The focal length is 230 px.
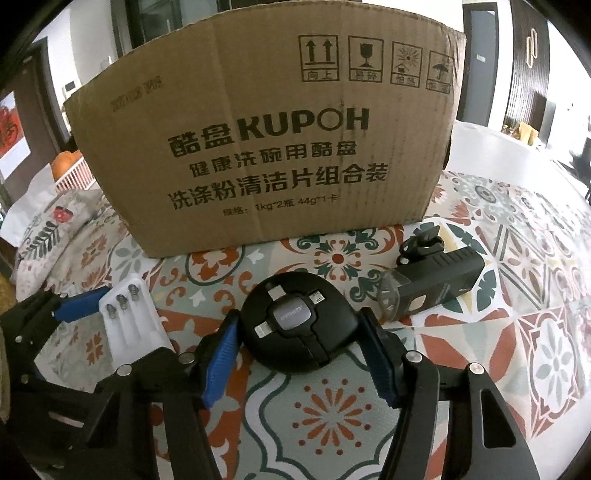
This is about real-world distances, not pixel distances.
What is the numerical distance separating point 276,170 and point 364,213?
0.226 feet

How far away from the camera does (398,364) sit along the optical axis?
0.234 feet

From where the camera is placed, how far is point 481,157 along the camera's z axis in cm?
25.6

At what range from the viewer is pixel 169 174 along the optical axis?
0.357 ft

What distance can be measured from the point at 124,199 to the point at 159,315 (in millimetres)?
84

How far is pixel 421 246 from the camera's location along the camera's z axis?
0.133 meters

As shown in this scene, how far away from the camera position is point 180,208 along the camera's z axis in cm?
13.0

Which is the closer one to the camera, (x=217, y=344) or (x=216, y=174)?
(x=217, y=344)

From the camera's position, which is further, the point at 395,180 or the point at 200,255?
the point at 200,255

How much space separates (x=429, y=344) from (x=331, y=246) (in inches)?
3.68

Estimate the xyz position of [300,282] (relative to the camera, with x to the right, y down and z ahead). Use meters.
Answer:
(0.001, 0.014, 0.114)

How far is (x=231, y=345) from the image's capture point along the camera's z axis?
0.312ft

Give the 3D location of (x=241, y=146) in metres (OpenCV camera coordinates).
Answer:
(-0.029, -0.055, 0.104)

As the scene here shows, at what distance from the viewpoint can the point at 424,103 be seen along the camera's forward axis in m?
0.087

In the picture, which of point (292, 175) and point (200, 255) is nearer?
point (292, 175)

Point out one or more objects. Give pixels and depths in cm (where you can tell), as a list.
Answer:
- black bike light (432, 286): 10.4 cm
- patterned tablecloth (517, 332)
- round black cable adapter disc (301, 328)
- large brown cardboard box (266, 158): 11.2 cm

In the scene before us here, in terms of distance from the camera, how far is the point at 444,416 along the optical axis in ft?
0.260

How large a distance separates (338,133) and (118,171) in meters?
0.128
